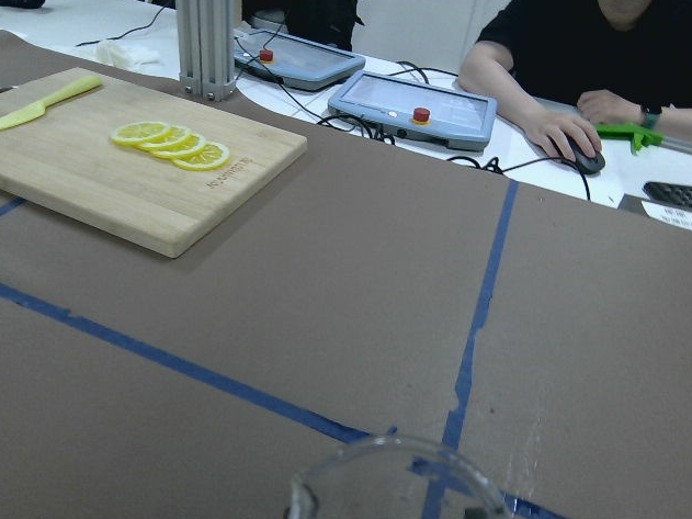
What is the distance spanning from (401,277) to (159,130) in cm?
29.1

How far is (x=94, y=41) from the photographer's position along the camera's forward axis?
109.1cm

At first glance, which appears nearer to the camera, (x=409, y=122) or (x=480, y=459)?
(x=480, y=459)

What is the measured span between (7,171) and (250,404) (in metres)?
0.318

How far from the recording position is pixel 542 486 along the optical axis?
0.951ft

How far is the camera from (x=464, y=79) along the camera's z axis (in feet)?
3.642

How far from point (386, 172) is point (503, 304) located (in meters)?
0.218

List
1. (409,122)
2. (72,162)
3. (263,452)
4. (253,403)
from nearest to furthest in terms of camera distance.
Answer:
(263,452)
(253,403)
(72,162)
(409,122)

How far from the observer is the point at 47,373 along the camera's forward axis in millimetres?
304

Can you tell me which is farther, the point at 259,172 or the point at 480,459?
the point at 259,172

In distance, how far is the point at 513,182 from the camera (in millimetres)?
589

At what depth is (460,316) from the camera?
0.395m

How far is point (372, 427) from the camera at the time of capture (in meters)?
0.305

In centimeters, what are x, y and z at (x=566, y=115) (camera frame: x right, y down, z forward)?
(39.9, -26.0, 91.8)

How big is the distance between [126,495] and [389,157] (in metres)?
0.449

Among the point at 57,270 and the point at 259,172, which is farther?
the point at 259,172

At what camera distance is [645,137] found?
101.3 cm

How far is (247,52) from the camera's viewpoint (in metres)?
1.061

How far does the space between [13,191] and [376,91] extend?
698 millimetres

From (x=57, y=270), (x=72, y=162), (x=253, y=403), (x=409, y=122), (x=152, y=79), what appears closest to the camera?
(x=253, y=403)

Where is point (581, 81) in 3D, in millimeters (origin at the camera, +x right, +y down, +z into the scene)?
(526, -396, 1129)

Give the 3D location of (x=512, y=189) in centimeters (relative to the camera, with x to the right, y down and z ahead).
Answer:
(18.9, -8.0, 57.4)

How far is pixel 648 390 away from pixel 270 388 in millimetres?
267
